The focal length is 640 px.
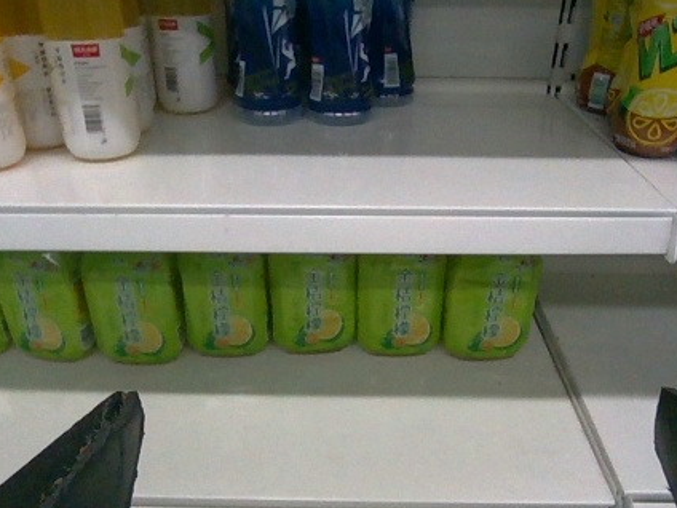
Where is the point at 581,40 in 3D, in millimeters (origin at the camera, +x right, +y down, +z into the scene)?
(282, -247, 741)

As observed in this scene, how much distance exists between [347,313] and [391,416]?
122 mm

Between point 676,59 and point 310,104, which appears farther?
point 310,104

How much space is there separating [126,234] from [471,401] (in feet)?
1.296

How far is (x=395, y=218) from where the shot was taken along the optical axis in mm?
475

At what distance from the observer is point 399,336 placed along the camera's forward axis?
0.707 m

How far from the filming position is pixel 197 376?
2.295 ft

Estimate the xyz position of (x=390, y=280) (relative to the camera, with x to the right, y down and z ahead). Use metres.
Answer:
(0.054, 0.028, 0.674)

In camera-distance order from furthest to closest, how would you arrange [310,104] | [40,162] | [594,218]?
1. [310,104]
2. [40,162]
3. [594,218]

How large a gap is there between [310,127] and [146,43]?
0.171m

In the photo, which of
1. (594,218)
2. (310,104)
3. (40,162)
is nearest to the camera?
(594,218)

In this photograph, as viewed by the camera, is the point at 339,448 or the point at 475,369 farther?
the point at 475,369

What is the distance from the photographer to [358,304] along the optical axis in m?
0.704

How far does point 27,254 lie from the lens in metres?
0.646

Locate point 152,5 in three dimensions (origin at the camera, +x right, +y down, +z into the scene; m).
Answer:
(-0.181, -0.242, 0.626)

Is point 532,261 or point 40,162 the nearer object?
point 40,162

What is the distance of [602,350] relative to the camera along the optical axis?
0.742 m

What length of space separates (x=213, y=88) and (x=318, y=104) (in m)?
0.123

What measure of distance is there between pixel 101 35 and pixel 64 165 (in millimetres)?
115

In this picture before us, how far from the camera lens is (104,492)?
85mm

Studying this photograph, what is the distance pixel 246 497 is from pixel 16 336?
334 mm

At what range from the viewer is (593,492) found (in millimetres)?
572

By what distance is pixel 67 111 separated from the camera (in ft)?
1.738
